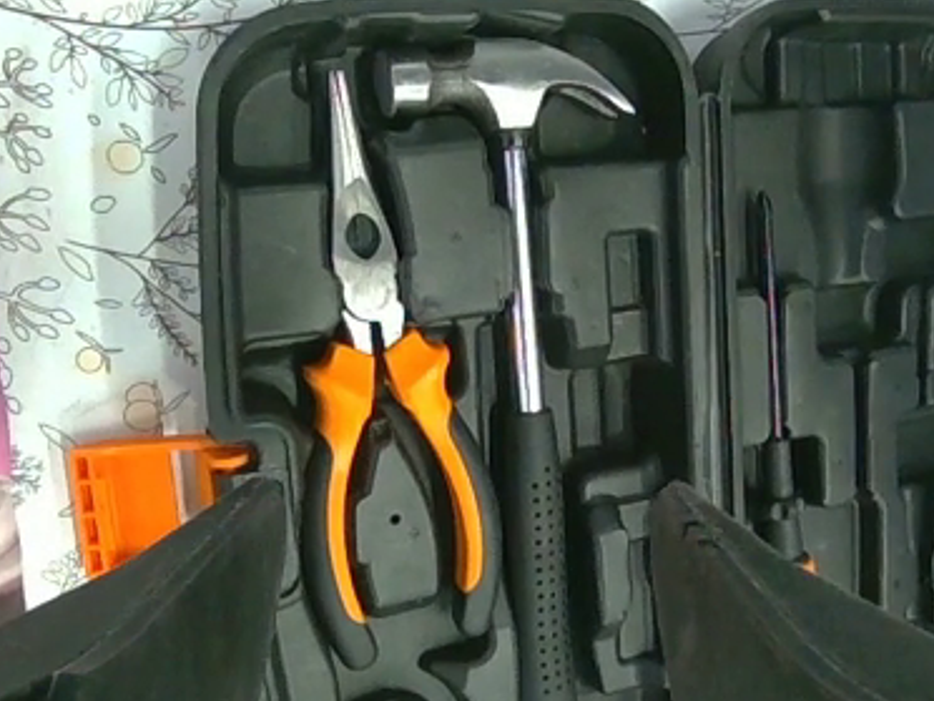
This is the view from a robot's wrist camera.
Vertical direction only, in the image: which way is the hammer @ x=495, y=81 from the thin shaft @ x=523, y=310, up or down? up
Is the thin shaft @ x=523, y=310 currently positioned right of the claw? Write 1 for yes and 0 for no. 1
